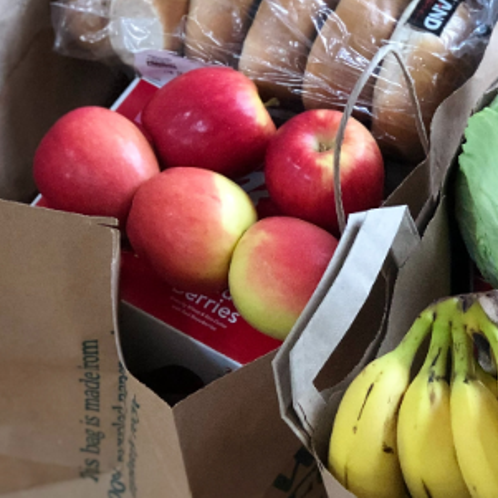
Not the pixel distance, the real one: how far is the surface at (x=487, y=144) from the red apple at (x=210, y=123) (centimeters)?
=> 19.2 cm.
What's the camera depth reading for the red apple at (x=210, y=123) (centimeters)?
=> 88.5 cm.
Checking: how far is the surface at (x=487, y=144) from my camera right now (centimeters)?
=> 79.9 cm.
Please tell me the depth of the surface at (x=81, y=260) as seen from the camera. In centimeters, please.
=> 78.6 cm.
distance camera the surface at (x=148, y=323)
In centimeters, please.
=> 87.2 cm.
